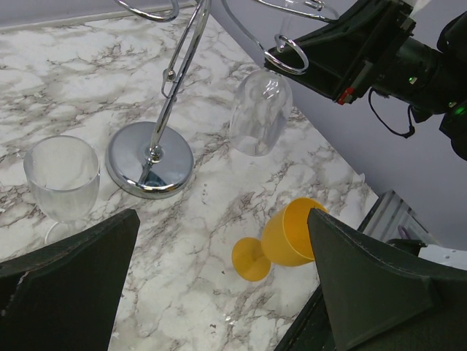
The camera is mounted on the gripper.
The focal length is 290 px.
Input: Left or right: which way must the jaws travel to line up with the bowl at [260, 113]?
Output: right
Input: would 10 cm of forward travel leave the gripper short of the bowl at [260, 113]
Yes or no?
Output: yes
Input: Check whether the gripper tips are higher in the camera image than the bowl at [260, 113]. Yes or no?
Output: no
